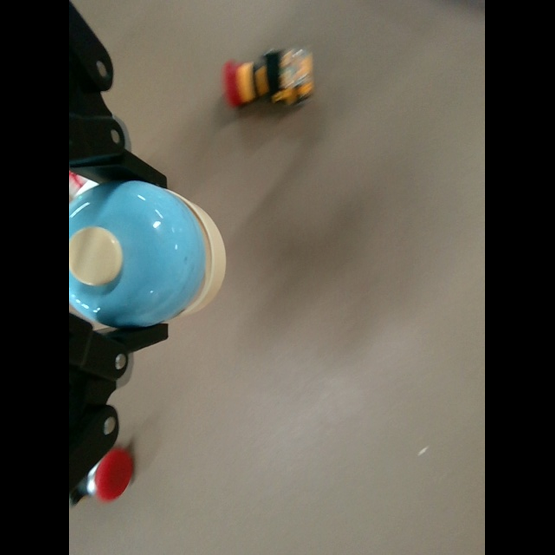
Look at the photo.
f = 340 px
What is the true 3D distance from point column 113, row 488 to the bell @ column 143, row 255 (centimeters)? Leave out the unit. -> 25.6
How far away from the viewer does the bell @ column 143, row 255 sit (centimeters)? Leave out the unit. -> 11.6
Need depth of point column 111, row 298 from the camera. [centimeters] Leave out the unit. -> 11.8
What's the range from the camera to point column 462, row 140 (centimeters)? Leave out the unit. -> 27.3
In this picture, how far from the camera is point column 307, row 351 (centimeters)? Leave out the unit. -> 27.7
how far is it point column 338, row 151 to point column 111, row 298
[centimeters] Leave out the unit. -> 24.3
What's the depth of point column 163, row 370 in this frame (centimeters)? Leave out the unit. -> 30.3
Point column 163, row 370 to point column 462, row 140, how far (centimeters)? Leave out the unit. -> 32.3
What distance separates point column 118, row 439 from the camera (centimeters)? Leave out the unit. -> 30.3
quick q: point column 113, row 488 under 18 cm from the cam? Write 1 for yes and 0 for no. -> 0
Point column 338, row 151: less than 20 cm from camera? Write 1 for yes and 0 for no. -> 0
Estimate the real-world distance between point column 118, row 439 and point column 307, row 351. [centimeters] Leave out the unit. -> 19.2
